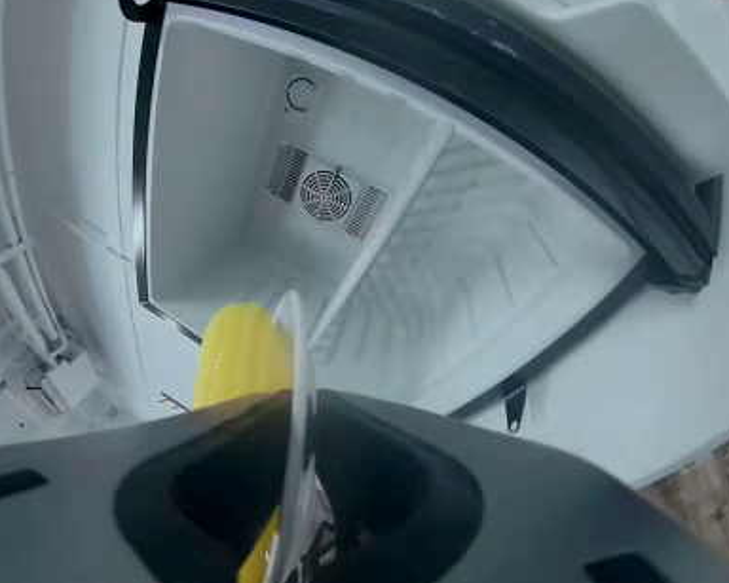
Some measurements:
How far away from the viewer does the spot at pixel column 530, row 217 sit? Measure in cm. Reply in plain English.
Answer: From where the picture was taken, the spot at pixel column 530, row 217 is about 34.5 centimeters away.
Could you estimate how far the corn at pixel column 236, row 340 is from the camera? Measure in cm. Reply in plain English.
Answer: Measured from the camera, the corn at pixel column 236, row 340 is 13.6 centimeters away.
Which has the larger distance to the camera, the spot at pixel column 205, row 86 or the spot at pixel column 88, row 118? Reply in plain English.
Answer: Between the spot at pixel column 205, row 86 and the spot at pixel column 88, row 118, the greater distance from the camera belongs to the spot at pixel column 88, row 118.
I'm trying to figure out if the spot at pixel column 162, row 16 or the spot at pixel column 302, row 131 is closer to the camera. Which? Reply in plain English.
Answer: Out of the spot at pixel column 162, row 16 and the spot at pixel column 302, row 131, closest to the camera is the spot at pixel column 162, row 16.
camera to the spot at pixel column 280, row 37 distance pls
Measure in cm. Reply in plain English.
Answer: The spot at pixel column 280, row 37 appears at a camera distance of 13.6 centimeters.
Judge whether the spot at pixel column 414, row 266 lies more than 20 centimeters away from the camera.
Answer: yes
